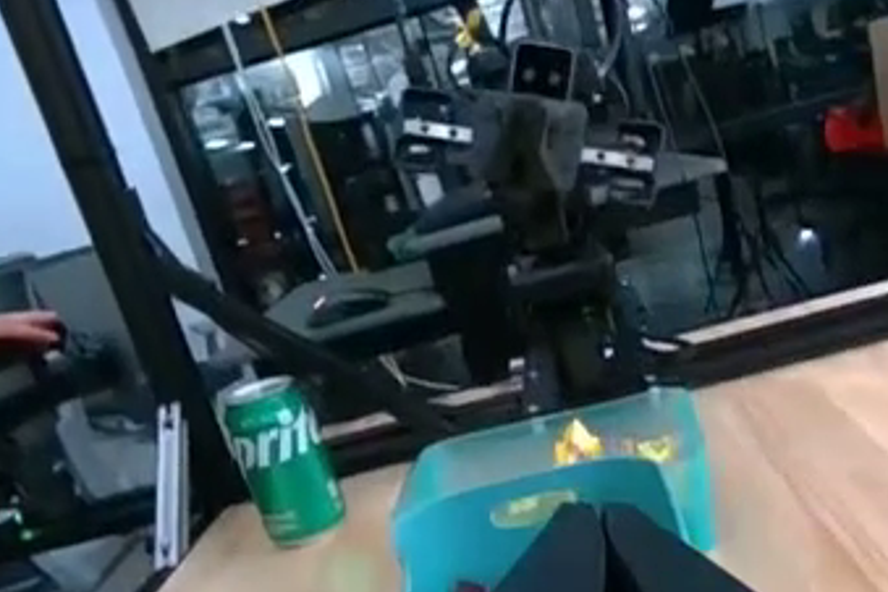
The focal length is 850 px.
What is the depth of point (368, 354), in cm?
124.7
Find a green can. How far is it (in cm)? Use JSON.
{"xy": [281, 454], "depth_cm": 63.3}
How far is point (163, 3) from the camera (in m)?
3.411
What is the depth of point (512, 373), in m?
0.941
